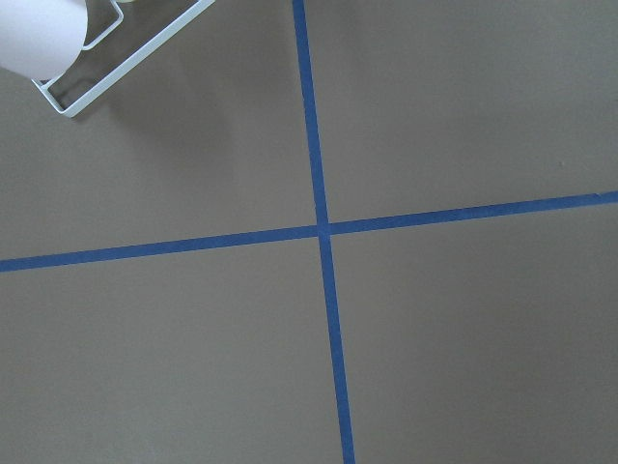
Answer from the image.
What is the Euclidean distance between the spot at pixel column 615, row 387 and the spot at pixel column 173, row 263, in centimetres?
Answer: 38.9
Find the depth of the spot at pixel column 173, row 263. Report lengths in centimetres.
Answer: 38.1
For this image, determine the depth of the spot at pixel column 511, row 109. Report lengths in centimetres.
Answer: 37.5
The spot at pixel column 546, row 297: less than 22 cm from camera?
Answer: no
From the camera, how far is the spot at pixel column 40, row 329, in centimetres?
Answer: 38.3
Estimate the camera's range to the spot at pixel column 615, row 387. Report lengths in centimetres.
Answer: 37.8
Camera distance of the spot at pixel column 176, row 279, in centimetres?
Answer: 38.1
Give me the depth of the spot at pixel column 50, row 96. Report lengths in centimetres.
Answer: 37.3
